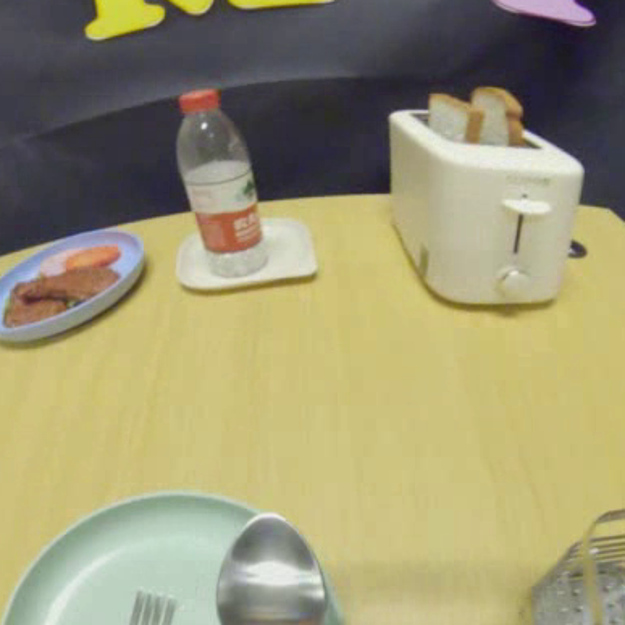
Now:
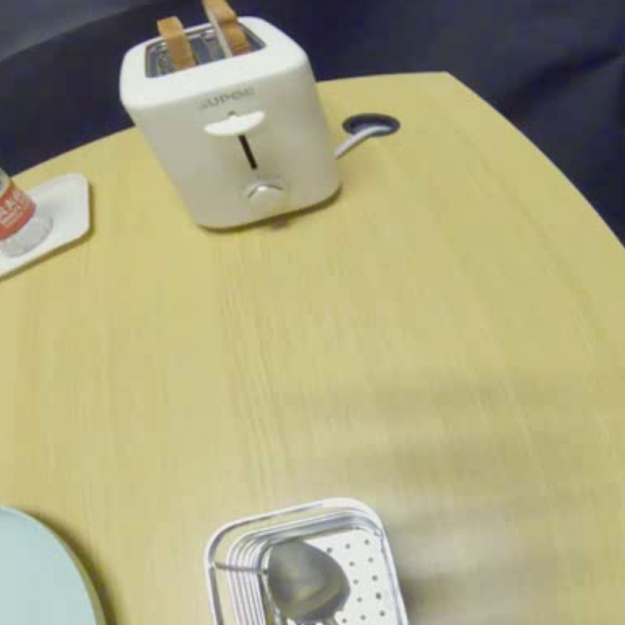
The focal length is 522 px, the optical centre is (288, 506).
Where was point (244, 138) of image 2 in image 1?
[522, 222]
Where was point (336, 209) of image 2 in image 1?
[553, 312]
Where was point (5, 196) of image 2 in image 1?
[250, 209]
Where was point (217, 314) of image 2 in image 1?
[459, 375]
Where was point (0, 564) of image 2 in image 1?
[183, 560]
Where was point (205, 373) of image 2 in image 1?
[453, 425]
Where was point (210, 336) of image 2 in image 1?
[455, 393]
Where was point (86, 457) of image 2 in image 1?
[316, 479]
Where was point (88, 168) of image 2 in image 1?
[306, 219]
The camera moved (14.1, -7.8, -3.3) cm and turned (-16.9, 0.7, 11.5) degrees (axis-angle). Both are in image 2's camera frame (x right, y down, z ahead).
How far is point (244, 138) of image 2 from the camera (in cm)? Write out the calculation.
Same point in image 1: (522, 222)
Lens distortion: too large to triangulate
Depth ≈ 24.8 cm
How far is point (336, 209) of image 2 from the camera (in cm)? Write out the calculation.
Same point in image 1: (553, 312)
Lens distortion: too large to triangulate
Depth ≈ 35.1 cm
